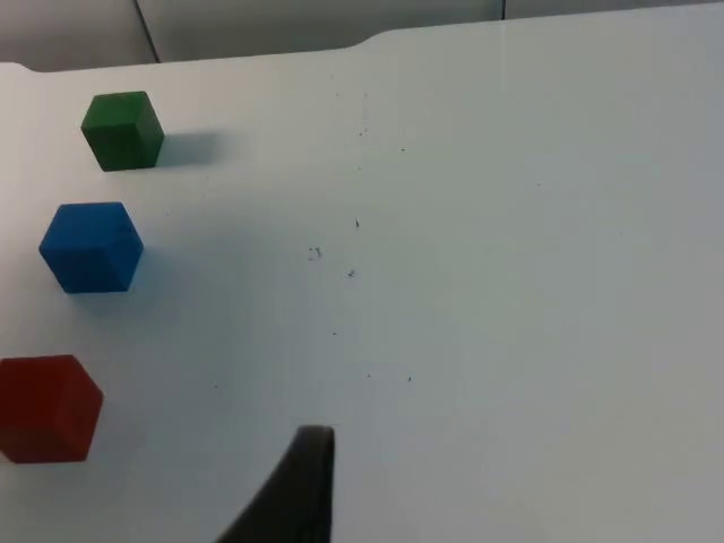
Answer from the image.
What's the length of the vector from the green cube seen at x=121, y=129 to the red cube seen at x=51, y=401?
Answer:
It's about 28 cm.
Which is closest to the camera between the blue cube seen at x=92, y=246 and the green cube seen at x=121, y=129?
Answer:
The blue cube sits closer.
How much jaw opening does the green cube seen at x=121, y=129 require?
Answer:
Around 7 cm, I'd say.
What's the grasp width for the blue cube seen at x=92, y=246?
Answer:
Around 8 cm across.
